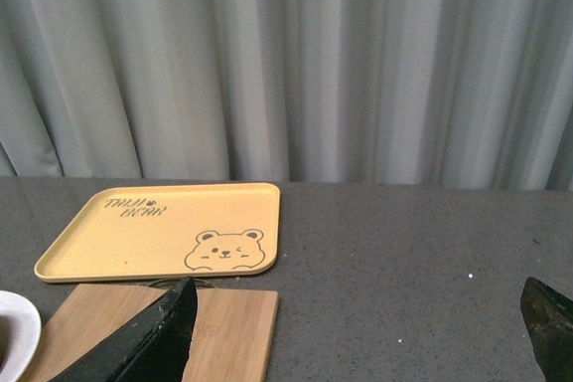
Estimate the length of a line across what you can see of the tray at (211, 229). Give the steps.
Real size ≈ 30.9 cm
Opposite edges: (58, 236), (277, 228)
Size in the image = √((277 - 58)² + (236 - 228)²) = 219 px
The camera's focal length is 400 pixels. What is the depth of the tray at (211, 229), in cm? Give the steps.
Distance = focal length × real size / size in the image = 400 × 30.9 / 219 = 56.4 cm
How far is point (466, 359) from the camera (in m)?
0.387
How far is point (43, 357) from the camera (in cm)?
37.9
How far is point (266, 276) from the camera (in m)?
0.491
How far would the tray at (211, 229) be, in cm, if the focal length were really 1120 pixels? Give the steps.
Distance = focal length × real size / size in the image = 1120 × 30.9 / 219 = 158.0 cm
